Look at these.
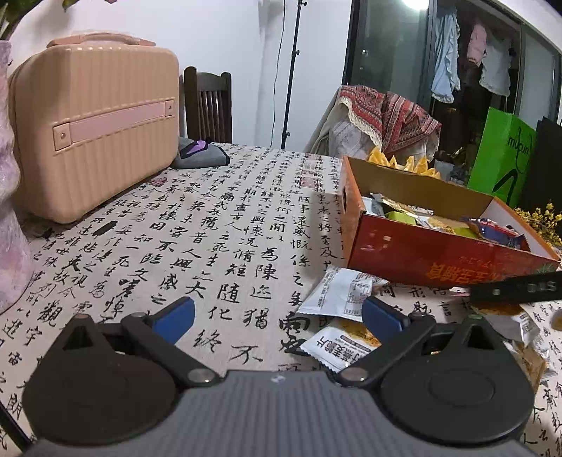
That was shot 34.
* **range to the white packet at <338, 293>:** 20 centimeters
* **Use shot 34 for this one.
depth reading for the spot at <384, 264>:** 24 centimeters
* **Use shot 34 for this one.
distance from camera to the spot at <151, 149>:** 39 centimeters
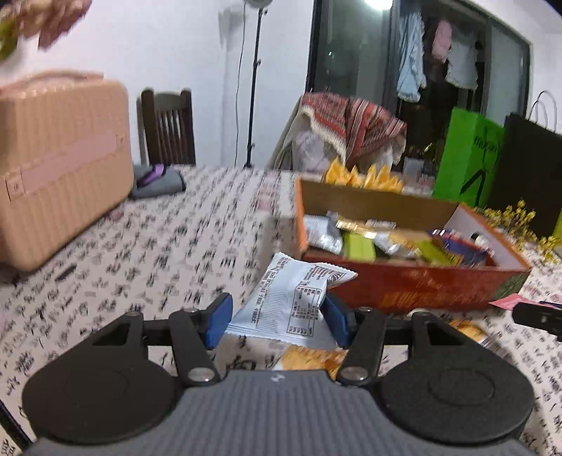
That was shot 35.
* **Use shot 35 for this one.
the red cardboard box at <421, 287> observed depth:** 24 centimeters
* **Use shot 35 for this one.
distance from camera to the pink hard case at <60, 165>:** 25 centimeters
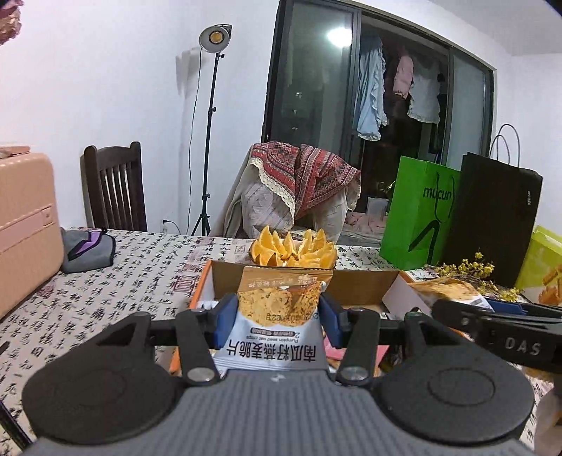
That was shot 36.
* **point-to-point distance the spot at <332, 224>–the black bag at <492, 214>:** 83 centimeters
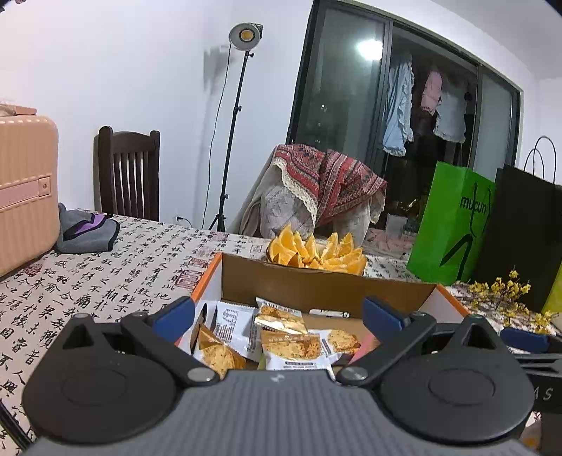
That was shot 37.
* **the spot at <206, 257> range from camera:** 47 centimeters
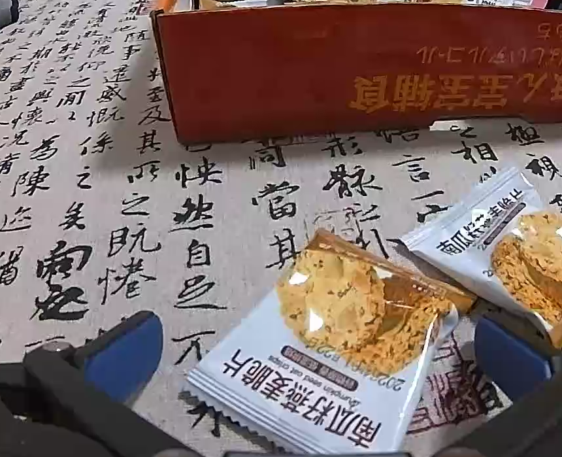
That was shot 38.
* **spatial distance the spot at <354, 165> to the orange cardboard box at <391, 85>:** 4 centimeters
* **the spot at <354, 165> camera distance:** 22 centimeters
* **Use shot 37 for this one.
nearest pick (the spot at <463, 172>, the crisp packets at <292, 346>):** The crisp packets at <292, 346>
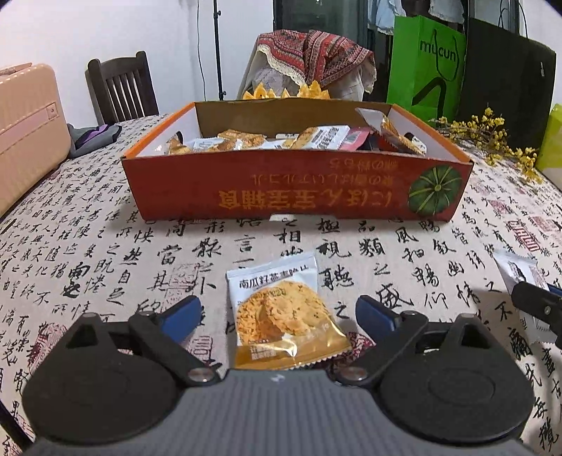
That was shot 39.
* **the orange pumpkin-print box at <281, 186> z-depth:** 21 centimeters
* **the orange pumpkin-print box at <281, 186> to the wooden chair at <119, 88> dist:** 93 centimeters
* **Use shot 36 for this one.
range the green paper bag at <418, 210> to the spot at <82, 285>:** 71 centimeters
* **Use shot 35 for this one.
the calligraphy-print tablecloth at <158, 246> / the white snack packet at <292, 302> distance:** 25 centimeters
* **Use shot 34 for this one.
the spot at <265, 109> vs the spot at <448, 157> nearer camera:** The spot at <265, 109>
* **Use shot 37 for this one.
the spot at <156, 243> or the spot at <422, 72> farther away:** The spot at <422, 72>
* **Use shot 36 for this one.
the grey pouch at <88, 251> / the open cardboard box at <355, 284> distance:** 53 centimeters
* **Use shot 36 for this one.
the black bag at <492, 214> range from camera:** 51 centimeters
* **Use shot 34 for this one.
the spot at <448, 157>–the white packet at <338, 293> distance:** 361 centimeters
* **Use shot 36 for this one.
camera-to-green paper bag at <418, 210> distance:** 54 centimeters
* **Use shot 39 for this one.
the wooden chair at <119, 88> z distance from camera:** 73 centimeters
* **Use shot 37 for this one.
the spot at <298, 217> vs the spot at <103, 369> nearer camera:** The spot at <103, 369>
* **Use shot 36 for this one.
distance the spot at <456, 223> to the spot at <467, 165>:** 16 centimeters
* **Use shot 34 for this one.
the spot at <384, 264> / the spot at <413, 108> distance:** 112 centimeters
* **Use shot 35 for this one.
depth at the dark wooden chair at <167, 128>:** 85 centimeters
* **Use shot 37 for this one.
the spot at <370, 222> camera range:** 123 centimeters
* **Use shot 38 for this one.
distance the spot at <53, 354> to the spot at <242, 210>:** 12 centimeters
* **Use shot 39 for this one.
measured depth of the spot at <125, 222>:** 24 centimeters
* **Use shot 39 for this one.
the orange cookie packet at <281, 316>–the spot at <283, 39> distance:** 122 centimeters
